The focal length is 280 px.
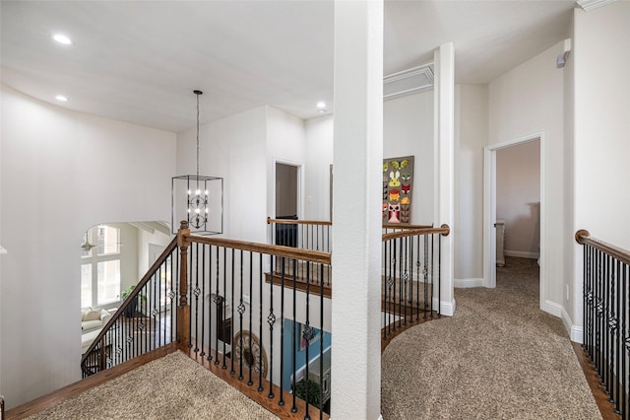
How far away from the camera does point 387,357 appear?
2188 mm

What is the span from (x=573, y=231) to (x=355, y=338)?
242 centimetres

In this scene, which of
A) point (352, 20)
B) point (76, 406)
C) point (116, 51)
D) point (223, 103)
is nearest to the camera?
point (352, 20)

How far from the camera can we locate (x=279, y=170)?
6961 mm

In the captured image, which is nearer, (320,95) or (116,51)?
(116,51)

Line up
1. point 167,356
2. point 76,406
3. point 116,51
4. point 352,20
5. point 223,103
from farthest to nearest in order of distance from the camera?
point 223,103 > point 116,51 > point 167,356 > point 76,406 > point 352,20

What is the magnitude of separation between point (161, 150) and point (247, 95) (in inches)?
125

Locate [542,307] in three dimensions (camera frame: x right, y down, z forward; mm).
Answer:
(2567, 1092, 3207)

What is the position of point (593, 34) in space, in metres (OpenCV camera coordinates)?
(2.42, -1.53, 2.48)

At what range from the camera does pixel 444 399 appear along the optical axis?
5.61ft

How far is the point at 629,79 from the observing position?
2.39 m

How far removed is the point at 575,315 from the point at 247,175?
473cm

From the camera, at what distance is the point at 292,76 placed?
3.87 m

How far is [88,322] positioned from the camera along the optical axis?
757 centimetres

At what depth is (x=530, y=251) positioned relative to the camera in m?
6.25

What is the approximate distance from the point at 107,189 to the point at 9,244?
1.69 meters

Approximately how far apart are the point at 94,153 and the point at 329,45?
16.5ft

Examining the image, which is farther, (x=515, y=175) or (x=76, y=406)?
(x=515, y=175)

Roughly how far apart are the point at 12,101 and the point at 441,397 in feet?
21.4

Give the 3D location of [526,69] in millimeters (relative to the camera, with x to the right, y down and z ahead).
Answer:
(2564, -1703, 3457)

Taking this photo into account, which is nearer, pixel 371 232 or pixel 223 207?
pixel 371 232

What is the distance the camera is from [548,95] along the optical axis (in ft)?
10.5

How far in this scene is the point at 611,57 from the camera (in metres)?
2.44
